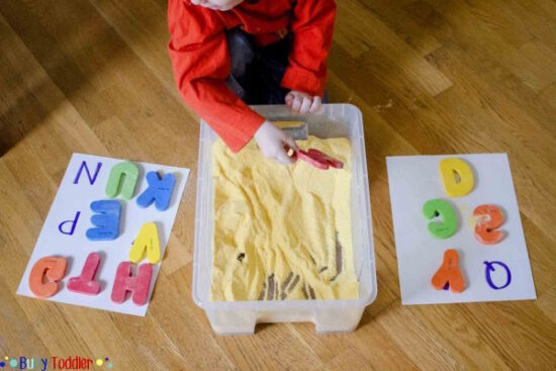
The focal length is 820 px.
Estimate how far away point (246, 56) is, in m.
1.38
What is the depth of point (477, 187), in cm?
144.9
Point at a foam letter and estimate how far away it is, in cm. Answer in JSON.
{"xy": [131, 283], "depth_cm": 136.1}
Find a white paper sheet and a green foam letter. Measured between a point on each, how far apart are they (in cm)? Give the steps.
White paper sheet: pixel (104, 249), depth ≈ 139.8 cm
Green foam letter: pixel (445, 214), depth ≈ 141.1 cm
Offset in the image plane ≈ 58.7 cm
Depth offset = 141.1 - 139.8 = 1.3 cm
Straight-line distance = √(offset in the image plane² + depth offset²) = √(58.7² + 1.3²) = 58.7 cm
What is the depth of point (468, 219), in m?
1.42
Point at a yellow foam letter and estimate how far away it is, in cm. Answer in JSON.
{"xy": [147, 244], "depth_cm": 139.6}
